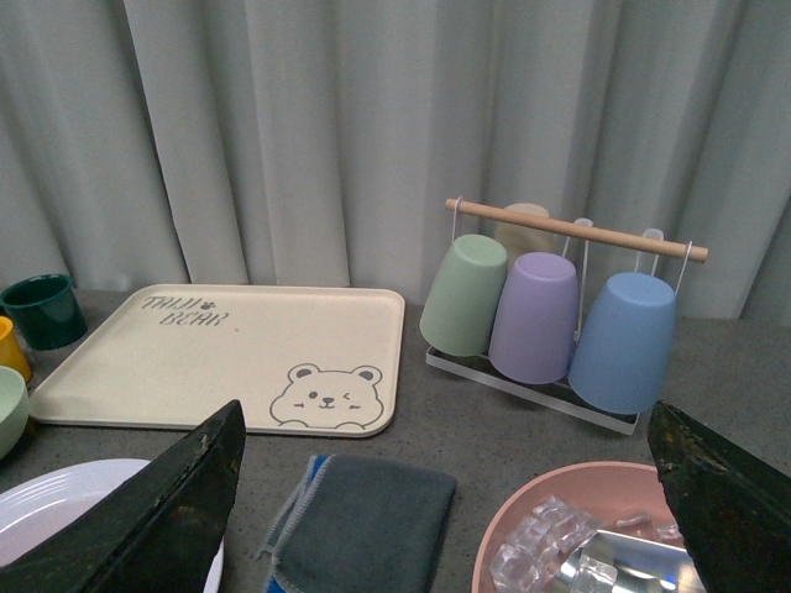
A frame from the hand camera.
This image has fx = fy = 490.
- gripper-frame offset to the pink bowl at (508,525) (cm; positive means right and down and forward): 6.3, 20.9, 12.3
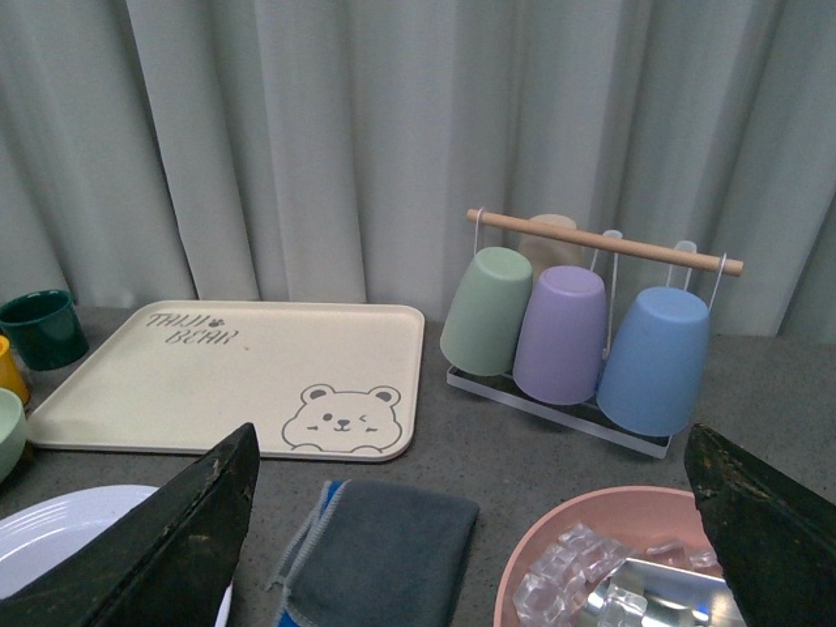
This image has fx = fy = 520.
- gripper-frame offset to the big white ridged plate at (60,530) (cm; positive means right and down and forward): -29.2, 27.9, 19.2
